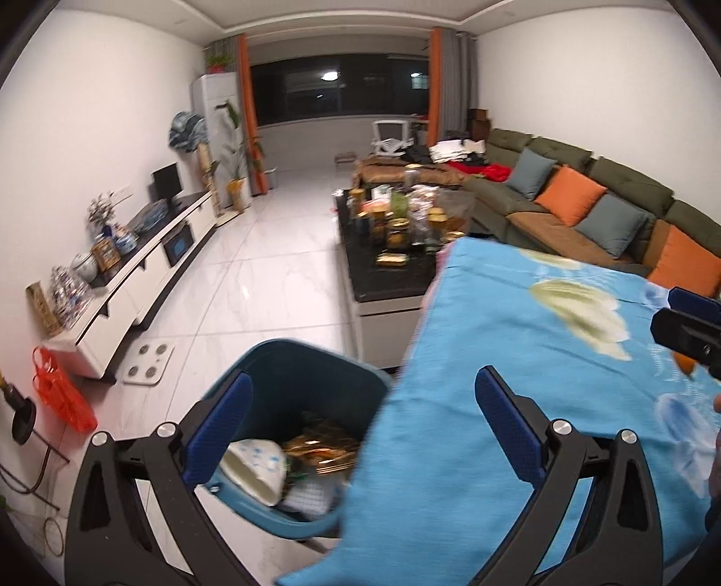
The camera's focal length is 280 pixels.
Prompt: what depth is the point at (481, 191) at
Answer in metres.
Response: roughly 2.02 m

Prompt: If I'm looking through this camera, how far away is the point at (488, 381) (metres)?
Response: roughly 0.10 m

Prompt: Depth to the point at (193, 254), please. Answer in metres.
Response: roughly 2.29 m

